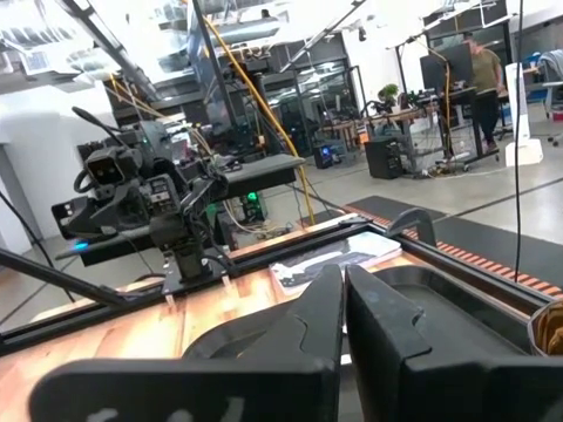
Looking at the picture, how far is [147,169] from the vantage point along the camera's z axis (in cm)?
66.1

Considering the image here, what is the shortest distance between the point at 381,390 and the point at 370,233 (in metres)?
0.688

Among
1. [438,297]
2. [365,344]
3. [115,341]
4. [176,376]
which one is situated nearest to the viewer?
[176,376]

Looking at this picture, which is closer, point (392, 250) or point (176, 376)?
point (176, 376)

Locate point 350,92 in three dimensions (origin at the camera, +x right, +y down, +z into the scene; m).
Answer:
(0.967, -1.660, 5.241)

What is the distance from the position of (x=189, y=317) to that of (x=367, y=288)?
595 millimetres

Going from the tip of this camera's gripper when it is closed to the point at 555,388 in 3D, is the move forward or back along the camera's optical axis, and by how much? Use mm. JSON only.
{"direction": "back", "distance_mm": 74}

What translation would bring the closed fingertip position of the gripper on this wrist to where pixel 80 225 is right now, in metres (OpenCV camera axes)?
(-0.287, 0.000, 0.419)

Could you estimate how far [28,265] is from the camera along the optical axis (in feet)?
2.262

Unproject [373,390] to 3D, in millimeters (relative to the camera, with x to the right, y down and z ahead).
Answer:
(20, 40, 82)

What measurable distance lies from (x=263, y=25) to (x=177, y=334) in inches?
194.81

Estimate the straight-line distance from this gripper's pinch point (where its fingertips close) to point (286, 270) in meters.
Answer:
0.605

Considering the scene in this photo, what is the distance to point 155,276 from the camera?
849 millimetres

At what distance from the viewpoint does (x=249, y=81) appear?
127.1 centimetres

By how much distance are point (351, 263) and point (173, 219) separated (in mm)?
323

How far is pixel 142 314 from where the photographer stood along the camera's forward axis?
69.3 cm

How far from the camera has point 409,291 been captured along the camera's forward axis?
0.523 metres

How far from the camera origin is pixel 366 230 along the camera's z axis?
2.541 feet

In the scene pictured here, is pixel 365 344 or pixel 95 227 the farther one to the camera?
pixel 95 227

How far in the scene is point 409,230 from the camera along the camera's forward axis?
71.2 cm

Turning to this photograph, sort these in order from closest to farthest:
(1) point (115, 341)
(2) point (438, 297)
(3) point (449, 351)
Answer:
(3) point (449, 351)
(2) point (438, 297)
(1) point (115, 341)

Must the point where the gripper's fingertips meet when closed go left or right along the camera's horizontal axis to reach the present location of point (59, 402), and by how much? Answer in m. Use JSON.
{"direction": "left", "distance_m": 0.040}

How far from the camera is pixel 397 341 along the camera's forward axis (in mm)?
67

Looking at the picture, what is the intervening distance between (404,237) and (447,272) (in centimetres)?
14.7

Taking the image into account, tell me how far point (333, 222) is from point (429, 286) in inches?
14.28

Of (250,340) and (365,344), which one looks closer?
(365,344)

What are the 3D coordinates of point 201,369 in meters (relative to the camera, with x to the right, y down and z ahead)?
(-0.007, 0.015, 0.035)
